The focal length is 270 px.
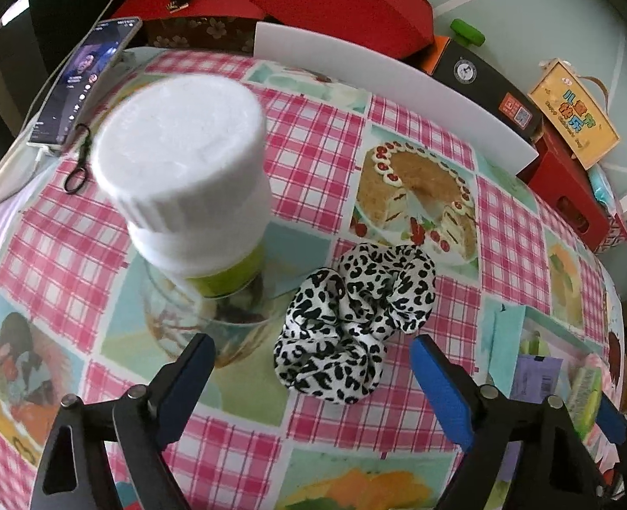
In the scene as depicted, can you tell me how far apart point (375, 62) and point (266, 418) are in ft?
1.115

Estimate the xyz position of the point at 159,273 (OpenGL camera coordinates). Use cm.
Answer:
(-9.0, -1.0, -13.6)

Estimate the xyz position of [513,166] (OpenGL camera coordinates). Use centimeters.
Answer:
(28.2, 12.8, -28.2)

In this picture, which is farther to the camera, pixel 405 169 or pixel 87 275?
pixel 405 169

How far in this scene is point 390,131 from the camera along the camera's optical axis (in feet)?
0.699

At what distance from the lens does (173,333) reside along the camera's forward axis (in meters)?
0.126

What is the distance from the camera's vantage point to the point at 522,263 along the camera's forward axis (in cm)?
20.1

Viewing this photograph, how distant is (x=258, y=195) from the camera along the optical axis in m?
0.082

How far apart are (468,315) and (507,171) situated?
0.205 m

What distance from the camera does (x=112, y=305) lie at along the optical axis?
0.121m

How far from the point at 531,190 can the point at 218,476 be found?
42.6 cm

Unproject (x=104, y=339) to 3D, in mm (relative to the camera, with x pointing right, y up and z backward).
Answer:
(-121, -47, -113)

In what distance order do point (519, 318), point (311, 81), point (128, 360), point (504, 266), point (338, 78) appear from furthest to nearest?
point (338, 78) → point (311, 81) → point (504, 266) → point (519, 318) → point (128, 360)

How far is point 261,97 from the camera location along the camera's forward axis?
0.196 metres

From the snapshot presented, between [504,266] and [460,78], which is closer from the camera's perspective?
[504,266]

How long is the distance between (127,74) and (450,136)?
1.175ft

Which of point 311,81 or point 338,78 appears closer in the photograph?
point 311,81

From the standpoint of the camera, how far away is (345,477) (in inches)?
4.37

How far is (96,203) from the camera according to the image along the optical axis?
0.137 metres

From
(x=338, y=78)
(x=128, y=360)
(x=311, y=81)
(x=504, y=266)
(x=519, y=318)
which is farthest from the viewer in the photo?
(x=338, y=78)

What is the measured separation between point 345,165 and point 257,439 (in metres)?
0.187

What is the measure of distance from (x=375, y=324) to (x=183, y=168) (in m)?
0.112

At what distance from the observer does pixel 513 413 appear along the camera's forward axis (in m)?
0.051
